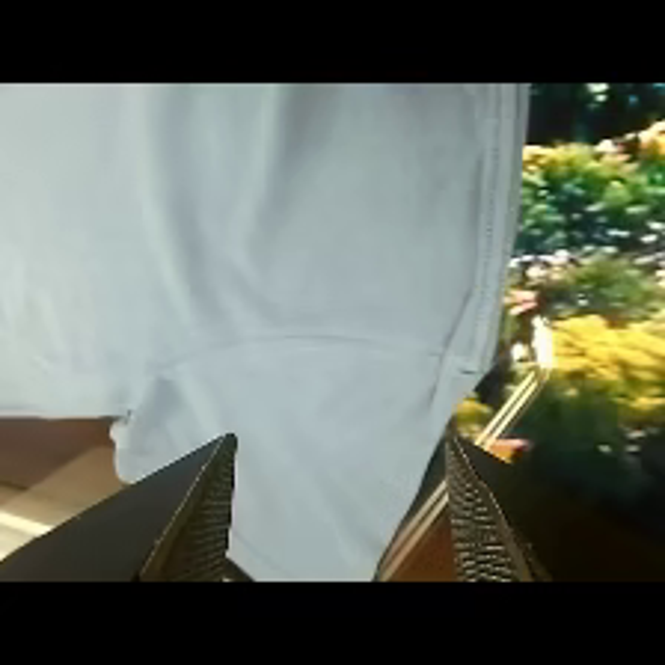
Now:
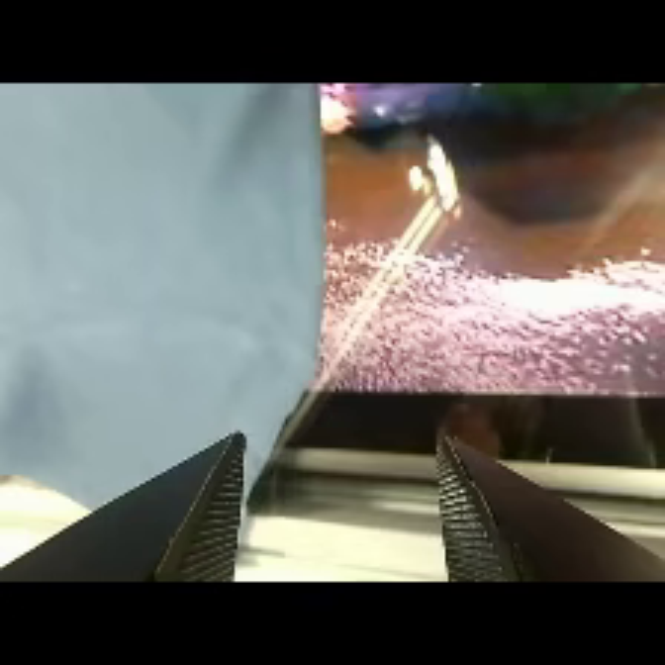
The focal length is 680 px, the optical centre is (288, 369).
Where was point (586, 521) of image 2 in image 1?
on the gripper
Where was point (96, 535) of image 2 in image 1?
on the gripper
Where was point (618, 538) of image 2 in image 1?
on the gripper
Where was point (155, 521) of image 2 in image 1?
on the gripper
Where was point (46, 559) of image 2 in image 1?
on the gripper
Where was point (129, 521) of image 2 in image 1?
on the gripper
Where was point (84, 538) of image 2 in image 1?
on the gripper
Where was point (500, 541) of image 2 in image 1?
on the gripper
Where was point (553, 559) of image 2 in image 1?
on the gripper
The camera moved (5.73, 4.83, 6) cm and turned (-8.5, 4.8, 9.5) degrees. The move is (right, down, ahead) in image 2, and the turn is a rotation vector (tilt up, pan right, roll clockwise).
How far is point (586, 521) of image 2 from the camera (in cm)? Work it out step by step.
In image 1: it moves with the camera, so can't triangulate
Estimated depth ≈ 12.4 cm
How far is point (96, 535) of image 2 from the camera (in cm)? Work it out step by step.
In image 1: it moves with the camera, so can't triangulate
Estimated depth ≈ 11.6 cm
